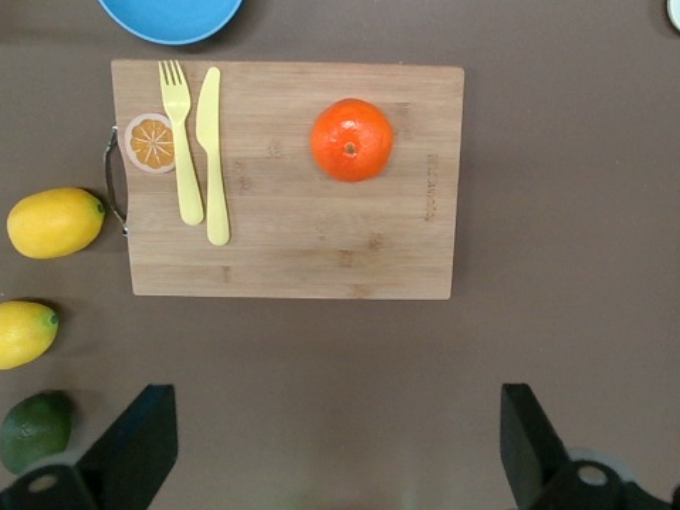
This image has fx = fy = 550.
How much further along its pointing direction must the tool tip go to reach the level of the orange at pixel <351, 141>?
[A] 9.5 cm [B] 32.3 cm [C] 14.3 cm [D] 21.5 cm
B
